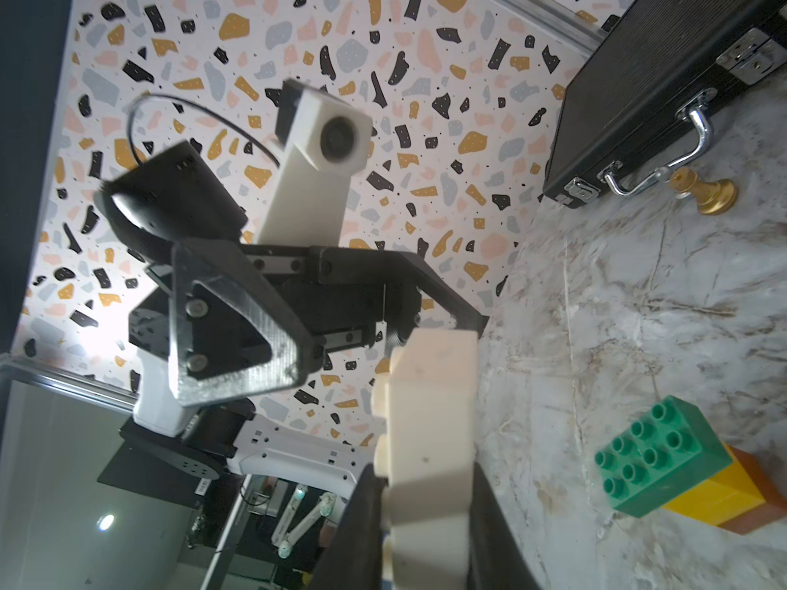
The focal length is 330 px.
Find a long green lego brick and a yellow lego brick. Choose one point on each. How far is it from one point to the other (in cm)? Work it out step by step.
Long green lego brick: pixel (669, 451), depth ~ 17.1 cm
Yellow lego brick: pixel (728, 494), depth ~ 17.3 cm
Offset across the image ~ 4.0 cm
Depth offset = 17.3 - 17.1 = 0.2 cm
Distance = sqrt(offset across the image**2 + depth offset**2) = sqrt(4.0**2 + 0.2**2) = 4.0 cm
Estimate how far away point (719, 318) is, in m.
0.247
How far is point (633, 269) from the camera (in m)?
0.347
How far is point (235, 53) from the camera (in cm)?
63.4
